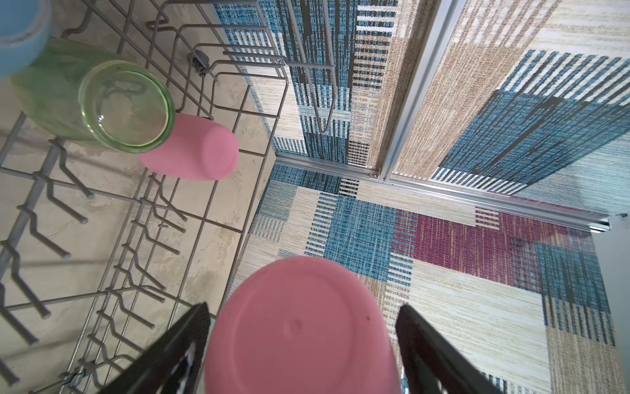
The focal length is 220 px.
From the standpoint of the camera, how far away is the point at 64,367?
27.6cm

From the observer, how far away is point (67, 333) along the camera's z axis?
10.69 inches

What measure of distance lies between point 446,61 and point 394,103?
0.406ft

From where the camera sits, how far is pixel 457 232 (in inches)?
25.48

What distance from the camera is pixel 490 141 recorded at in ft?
1.60

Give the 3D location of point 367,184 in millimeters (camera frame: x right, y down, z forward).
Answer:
(221, -19, 750)

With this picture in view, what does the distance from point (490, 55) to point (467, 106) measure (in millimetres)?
100

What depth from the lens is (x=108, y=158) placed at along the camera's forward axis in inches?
10.93

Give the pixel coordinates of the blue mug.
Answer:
[20,30]

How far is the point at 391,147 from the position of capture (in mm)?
561

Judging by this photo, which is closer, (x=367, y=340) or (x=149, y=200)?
(x=367, y=340)

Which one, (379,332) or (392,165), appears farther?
(392,165)

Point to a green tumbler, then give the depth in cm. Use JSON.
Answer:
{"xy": [125, 106], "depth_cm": 16.5}

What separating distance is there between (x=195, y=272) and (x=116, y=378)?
0.49m

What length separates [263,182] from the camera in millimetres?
718

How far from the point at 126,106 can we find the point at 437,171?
0.70m

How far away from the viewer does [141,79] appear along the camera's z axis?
168mm

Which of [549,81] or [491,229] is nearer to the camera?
[549,81]

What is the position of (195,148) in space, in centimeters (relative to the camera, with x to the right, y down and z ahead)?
(-11.3, -4.1, 23.3)
